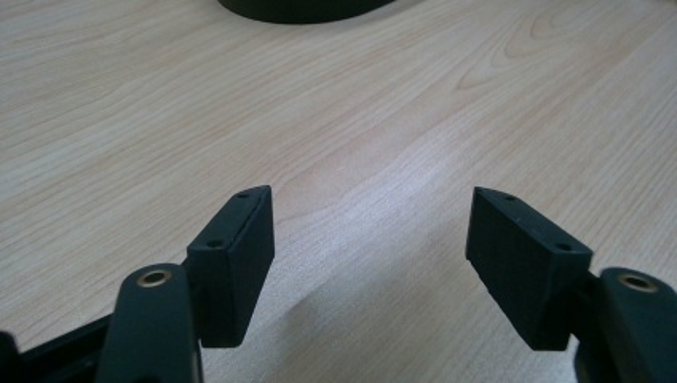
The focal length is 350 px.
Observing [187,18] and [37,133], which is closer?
[37,133]

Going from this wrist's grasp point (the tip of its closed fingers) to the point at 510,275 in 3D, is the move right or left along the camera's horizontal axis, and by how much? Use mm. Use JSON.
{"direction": "right", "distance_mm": 30}

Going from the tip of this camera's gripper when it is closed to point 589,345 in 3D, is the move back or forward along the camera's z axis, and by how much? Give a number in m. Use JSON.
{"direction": "back", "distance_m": 0.051}

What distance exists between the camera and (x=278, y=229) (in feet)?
0.445

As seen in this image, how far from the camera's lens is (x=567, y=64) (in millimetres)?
198

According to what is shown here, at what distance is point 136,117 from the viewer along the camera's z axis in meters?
0.177

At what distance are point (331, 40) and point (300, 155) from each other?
0.324 ft

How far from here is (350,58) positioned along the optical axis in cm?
20.6

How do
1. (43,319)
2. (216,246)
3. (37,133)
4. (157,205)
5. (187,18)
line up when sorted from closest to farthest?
1. (216,246)
2. (43,319)
3. (157,205)
4. (37,133)
5. (187,18)

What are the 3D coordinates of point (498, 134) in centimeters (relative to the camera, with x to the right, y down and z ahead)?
(7.7, -2.7, 16.5)

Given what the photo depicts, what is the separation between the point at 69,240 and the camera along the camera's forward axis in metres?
0.134

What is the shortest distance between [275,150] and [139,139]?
0.068 m

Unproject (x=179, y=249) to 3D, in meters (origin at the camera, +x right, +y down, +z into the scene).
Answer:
(-0.060, 0.022, 0.131)

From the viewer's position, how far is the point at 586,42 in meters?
0.212

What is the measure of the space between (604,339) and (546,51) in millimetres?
201

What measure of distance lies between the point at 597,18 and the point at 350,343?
10.37 inches

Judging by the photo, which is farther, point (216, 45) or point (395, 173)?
point (216, 45)

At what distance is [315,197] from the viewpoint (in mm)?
145

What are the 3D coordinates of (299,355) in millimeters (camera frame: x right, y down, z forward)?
(-12, 51, 108)

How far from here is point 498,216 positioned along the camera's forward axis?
8.4cm

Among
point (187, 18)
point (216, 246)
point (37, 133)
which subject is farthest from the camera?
point (187, 18)

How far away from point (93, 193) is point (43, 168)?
0.033m

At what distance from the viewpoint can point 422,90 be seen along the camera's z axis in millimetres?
186

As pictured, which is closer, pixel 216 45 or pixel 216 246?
pixel 216 246

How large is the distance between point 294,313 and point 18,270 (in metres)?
0.104

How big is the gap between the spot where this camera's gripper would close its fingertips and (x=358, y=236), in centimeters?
2.2

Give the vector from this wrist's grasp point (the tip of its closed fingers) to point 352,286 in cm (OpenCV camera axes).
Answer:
(-0.5, 2.6, 0.8)
